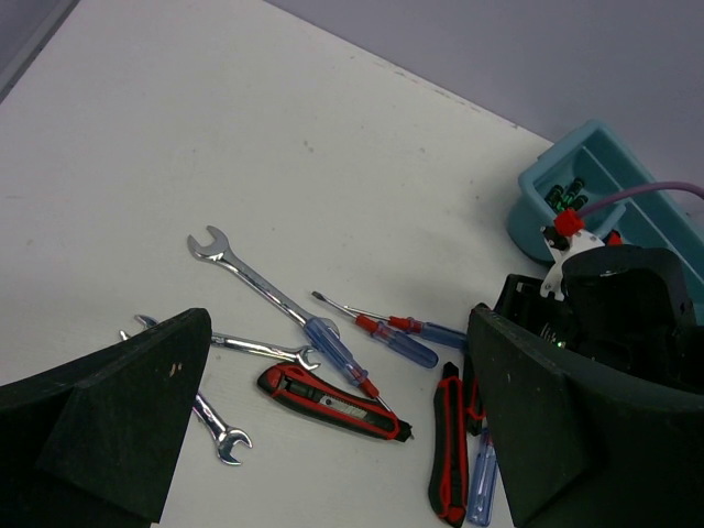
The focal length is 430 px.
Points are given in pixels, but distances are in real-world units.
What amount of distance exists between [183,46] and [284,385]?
1.422 ft

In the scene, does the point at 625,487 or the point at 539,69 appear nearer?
the point at 625,487

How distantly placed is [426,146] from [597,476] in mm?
609

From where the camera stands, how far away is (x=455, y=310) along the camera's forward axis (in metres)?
0.53

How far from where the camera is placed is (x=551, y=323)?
0.38m

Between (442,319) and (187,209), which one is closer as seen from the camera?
(187,209)

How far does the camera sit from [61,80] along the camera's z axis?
1.458 ft

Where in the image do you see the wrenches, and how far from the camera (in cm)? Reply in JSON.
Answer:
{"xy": [246, 275], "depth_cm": 43.7}

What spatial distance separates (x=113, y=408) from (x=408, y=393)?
0.40 meters

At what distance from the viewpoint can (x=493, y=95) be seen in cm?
71.9

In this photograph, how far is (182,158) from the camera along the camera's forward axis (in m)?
0.46

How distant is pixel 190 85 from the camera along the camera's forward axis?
0.51 m

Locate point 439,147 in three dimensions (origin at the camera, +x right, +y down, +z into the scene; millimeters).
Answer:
(127, -184, 649)

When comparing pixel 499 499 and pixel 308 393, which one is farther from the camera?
pixel 499 499

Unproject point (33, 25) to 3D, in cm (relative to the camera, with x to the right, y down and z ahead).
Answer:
(-34.9, -26.4, 46.1)

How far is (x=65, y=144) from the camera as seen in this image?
41.8 cm

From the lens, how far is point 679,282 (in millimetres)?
283

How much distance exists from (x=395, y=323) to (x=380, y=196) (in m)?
0.18
